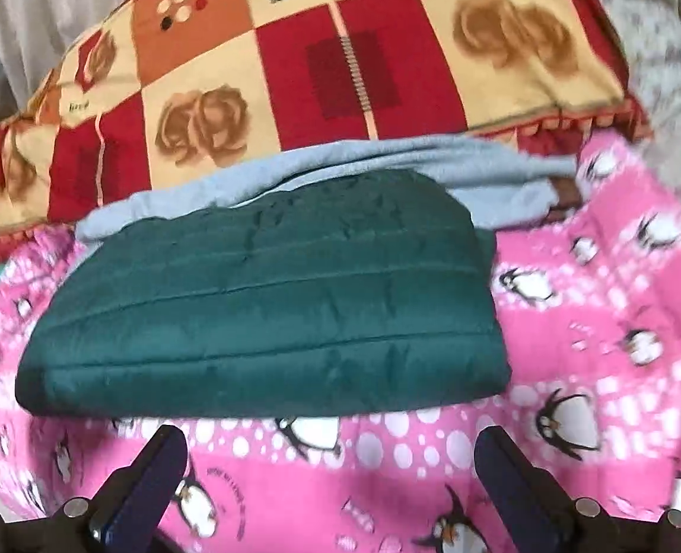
Find the distance between the point at (34,260) and the pink blanket at (619,370). Round it.
0.91 metres
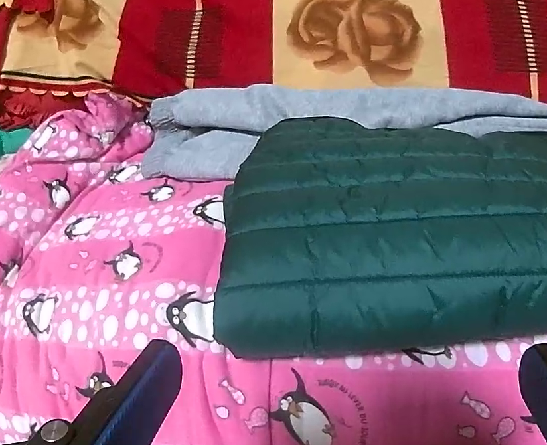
Find the distance between the pink penguin blanket at (122,267) and the point at (182,281). Round it.
0.08 metres
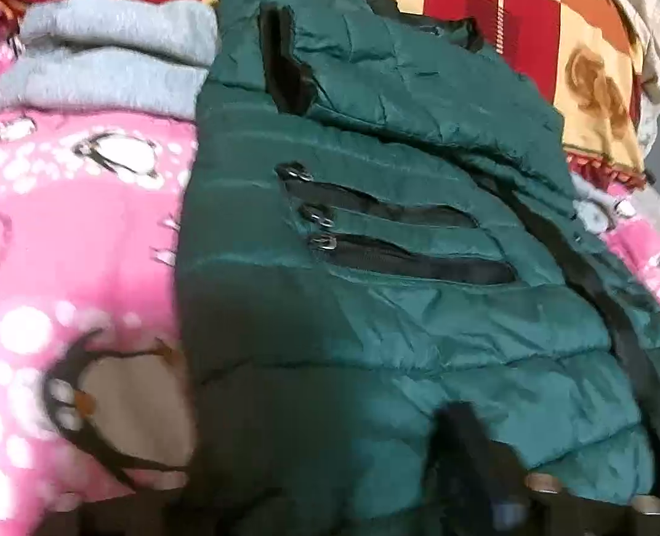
Find the distance between the point at (470,278) and the dark green puffer jacket at (361,317). Round it.
0.06 metres
